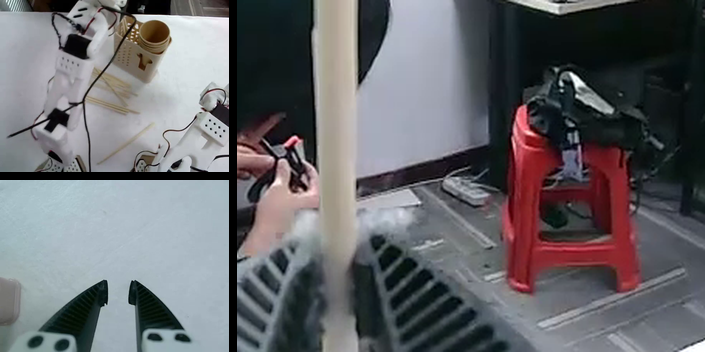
The surface at (x=566, y=274) and the surface at (x=403, y=200) sit about 682 millimeters from each other.
The range from the camera to the wooden chopstick at (x=337, y=46) is 108 millimeters.
The segment joining the surface at (x=288, y=20) and the wooden chopstick at (x=337, y=46) has a length of 330 millimeters.
The distance between the camera and the surface at (x=653, y=305) comes out to 1899 millimeters.
The surface at (x=403, y=200) is at a depth of 2464 millimeters.
The surface at (x=288, y=20) lies at roughly 417 millimeters from the camera.
